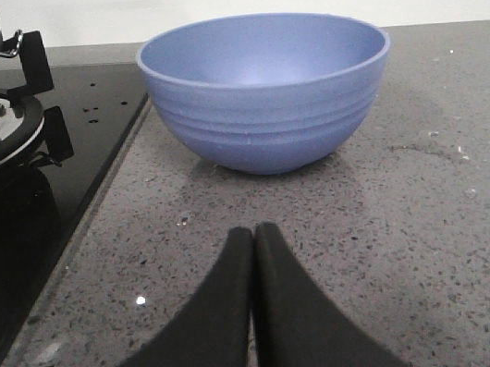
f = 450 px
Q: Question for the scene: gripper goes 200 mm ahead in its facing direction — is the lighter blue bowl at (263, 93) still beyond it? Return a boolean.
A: False
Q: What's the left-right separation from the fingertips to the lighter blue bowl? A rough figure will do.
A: Right: 4 mm.
